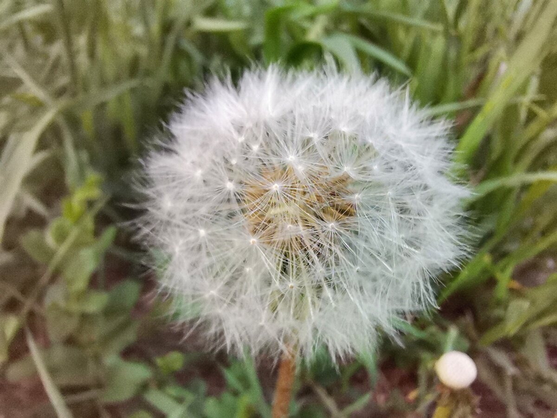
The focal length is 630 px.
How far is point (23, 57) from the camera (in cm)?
10.9
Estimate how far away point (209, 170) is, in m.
0.09
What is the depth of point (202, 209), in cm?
8.9
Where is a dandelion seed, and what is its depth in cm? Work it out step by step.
Location: (304, 209)
Endpoints: (139, 222), (460, 206)
Apparent span = √((460 − 139)² + (222 − 206)²) = 321 px
Real span ≈ 4.5 cm
Depth = focal length × real span ÷ apparent span = 630 × 4.5 ÷ 321 = 8.8 cm
